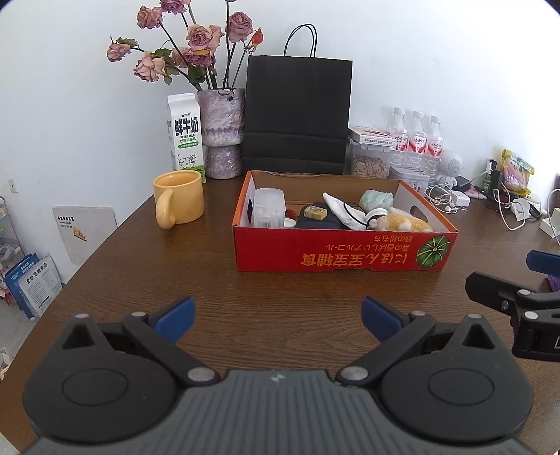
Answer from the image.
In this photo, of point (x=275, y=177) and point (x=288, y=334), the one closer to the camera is point (x=288, y=334).
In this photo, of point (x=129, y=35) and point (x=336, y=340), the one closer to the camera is point (x=336, y=340).
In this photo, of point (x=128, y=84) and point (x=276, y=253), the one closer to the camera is point (x=276, y=253).
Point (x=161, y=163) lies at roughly 77.3 centimeters from the camera.
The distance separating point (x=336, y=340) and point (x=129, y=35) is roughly 96.5 centimeters.
